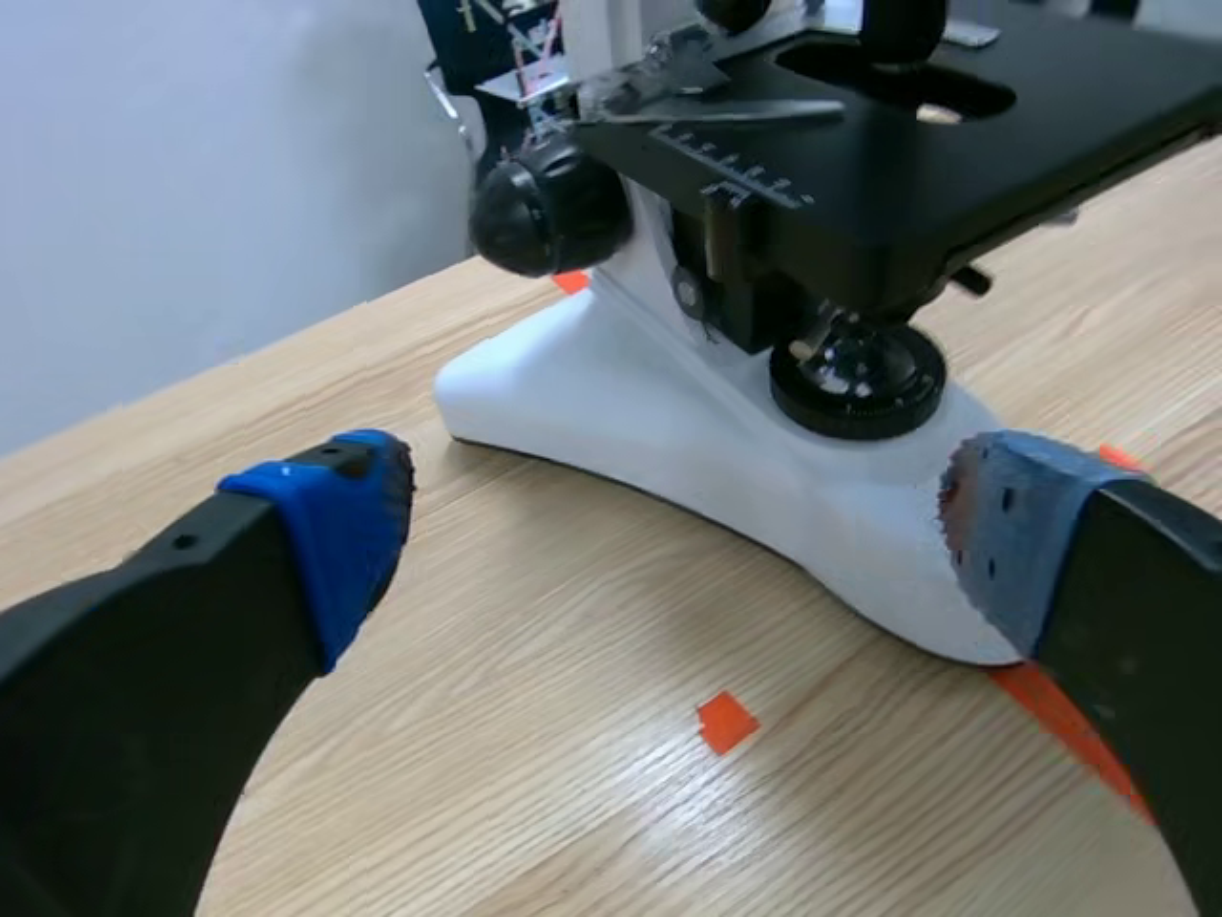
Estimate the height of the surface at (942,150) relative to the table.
18.1 cm.
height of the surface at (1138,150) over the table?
17.6 cm.
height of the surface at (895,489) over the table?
6.2 cm.
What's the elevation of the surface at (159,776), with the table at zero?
20.2 cm.
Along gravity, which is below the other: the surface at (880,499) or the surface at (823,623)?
The surface at (823,623).
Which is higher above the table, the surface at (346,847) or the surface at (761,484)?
The surface at (761,484).
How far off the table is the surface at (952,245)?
17.4 cm.
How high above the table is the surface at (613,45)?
18.8 cm.
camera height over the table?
26.9 cm.
